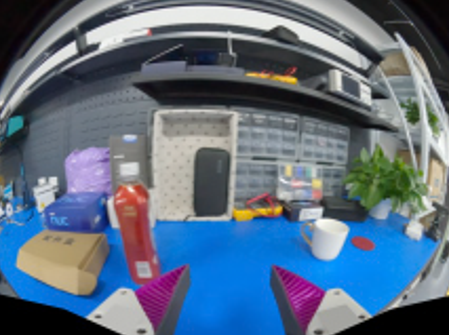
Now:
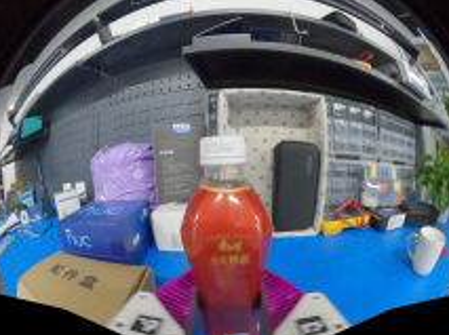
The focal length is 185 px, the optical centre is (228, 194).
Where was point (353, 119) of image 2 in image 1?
[273, 126]
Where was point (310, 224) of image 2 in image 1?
[224, 211]
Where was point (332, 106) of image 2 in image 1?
[252, 117]
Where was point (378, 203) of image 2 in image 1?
[293, 197]
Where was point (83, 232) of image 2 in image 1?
[63, 214]
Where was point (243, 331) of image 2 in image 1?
[143, 260]
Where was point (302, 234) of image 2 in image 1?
[217, 219]
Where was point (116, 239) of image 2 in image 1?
[85, 217]
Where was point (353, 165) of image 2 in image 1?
[269, 165]
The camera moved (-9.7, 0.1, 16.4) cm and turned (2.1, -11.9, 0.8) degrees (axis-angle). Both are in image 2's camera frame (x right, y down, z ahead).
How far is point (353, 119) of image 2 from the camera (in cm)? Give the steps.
Match in image 1: (273, 126)
Lens distortion: too large to triangulate
Depth ≈ 43.1 cm
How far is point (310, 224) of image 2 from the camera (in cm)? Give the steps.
Match in image 1: (224, 211)
Lens distortion: too large to triangulate
Depth ≈ 43.5 cm
